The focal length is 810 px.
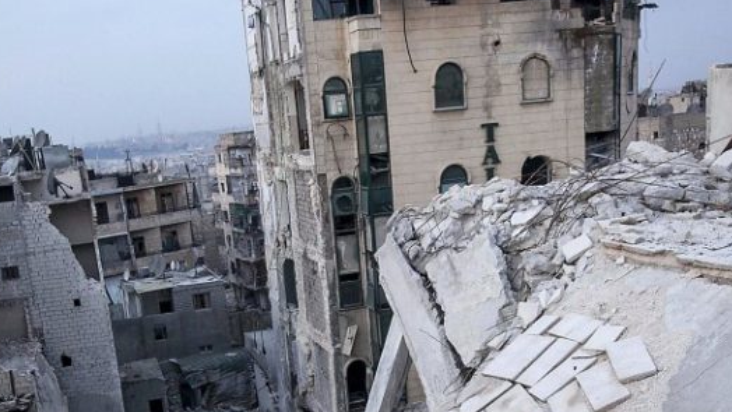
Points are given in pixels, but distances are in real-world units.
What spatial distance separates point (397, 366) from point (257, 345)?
1961 cm

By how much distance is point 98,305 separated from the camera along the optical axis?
22471mm

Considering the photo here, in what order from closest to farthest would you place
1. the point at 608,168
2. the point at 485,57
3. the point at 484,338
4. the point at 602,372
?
the point at 602,372, the point at 484,338, the point at 608,168, the point at 485,57

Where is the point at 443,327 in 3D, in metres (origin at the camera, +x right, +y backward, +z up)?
(1.00, -10.27, -1.56)

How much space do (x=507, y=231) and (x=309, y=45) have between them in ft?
41.6

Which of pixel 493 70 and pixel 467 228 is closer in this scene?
pixel 467 228

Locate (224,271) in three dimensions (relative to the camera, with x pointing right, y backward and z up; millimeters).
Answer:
(-8785, -50656, -4145)

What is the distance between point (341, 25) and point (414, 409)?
11.5m

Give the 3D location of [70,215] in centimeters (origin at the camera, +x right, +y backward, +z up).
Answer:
(-1035, -2888, -39)

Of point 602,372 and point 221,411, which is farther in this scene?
point 221,411

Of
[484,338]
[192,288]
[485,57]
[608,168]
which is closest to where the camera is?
[484,338]

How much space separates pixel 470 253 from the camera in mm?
10295

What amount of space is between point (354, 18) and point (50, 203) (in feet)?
38.9

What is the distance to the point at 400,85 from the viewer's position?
21592 mm

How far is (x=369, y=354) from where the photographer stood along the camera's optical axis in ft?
74.2

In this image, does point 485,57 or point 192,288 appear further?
point 192,288

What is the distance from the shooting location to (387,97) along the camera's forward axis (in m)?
21.5

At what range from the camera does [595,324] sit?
6.81 metres

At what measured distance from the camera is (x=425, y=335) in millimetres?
10822

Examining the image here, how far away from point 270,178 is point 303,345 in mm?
5984

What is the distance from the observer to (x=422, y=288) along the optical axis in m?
11.5

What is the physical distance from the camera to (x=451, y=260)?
10647 millimetres

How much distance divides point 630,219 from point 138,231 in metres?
40.2
